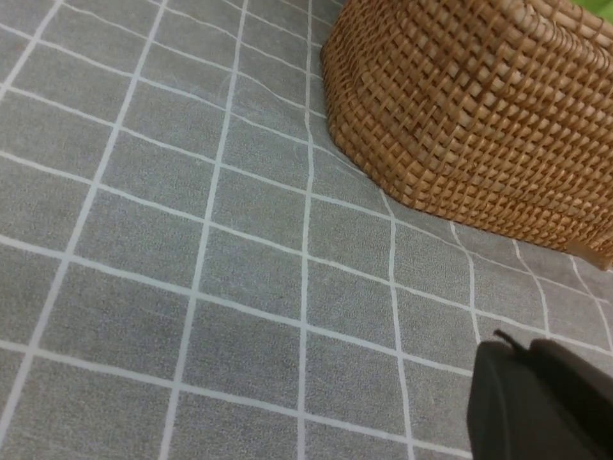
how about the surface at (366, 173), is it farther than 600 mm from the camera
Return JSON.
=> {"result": false}
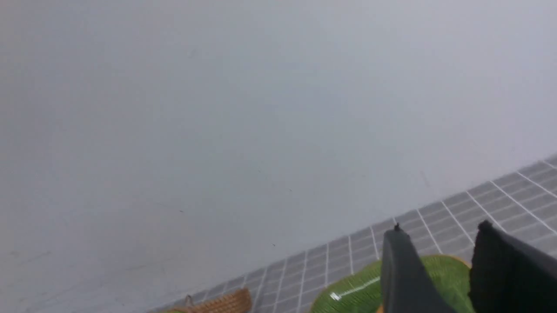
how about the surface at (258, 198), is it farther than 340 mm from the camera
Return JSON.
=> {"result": true}
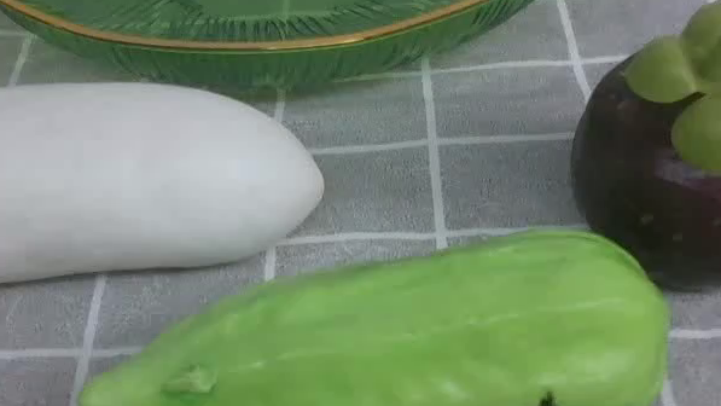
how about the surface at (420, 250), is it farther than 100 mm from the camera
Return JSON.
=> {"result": true}
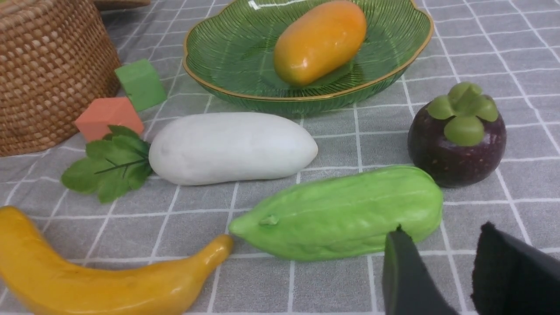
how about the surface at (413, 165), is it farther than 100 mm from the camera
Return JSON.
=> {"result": true}
